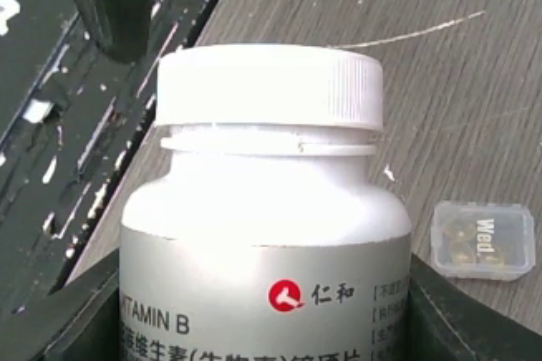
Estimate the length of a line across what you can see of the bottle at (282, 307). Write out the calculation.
True size ~ 4.5 cm
Edges: (121, 307), (405, 307)
Apparent size = 405 - 121 = 284 px
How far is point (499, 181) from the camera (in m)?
0.292
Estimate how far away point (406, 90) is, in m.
0.310
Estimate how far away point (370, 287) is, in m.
0.097
